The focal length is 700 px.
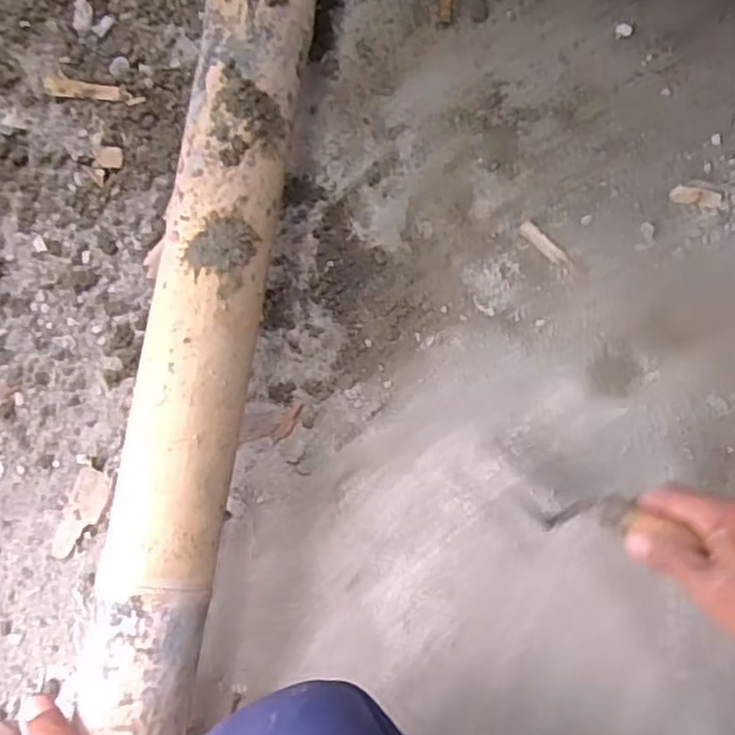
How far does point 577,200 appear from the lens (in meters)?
0.581

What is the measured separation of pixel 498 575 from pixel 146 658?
10.68 inches

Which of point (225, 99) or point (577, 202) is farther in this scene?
point (577, 202)

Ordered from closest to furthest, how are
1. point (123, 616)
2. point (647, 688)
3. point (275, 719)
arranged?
1. point (275, 719)
2. point (123, 616)
3. point (647, 688)

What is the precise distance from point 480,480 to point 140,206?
35.2 centimetres

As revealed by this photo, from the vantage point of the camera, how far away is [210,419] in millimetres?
457

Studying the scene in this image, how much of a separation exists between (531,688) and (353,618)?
155 millimetres

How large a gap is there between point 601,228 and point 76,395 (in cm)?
44.7

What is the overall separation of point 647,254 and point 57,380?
49.0cm

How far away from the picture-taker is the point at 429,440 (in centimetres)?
56.8

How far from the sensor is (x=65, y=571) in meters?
0.566

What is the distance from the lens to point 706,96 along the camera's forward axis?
0.586 m

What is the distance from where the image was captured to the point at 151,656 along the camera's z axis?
43.7cm

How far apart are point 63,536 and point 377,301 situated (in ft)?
1.021

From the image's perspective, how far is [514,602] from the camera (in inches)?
21.88

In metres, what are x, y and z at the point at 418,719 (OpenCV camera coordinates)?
(0.041, 0.281, 0.551)

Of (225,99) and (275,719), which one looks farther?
(225,99)

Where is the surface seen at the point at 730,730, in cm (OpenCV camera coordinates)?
(29.1, 29.1, 54.1)

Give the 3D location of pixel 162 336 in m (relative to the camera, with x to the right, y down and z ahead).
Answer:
(-0.130, -0.019, 0.459)

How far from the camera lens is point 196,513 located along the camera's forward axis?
0.453 meters

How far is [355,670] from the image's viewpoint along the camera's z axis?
1.811 ft

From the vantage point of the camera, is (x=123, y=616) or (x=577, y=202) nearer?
(x=123, y=616)

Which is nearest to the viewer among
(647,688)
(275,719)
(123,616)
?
(275,719)
